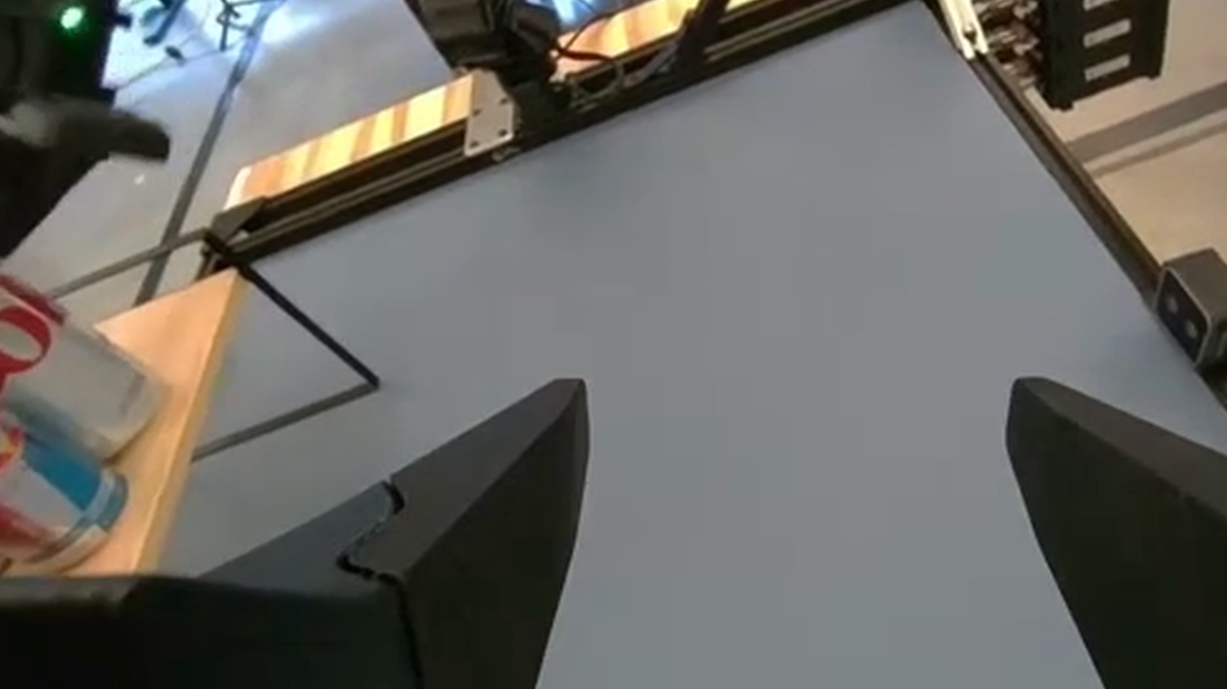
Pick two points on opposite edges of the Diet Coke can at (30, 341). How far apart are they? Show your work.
Actual span ≈ 5.6 cm
Edges: (0, 405), (50, 300)
Span in pixels = √((50 − 0)² + (405 − 300)²) = 116 px
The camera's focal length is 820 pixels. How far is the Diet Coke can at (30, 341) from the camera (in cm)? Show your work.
Depth = focal length × actual span ÷ span in pixels = 820 × 5.6 ÷ 116 = 39.6 cm
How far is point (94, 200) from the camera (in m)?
3.303
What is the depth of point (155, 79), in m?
3.990
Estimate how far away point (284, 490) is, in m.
0.607
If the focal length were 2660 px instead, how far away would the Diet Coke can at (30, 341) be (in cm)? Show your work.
Depth = focal length × actual span ÷ span in pixels = 2660 × 5.6 ÷ 116 = 128.4 cm
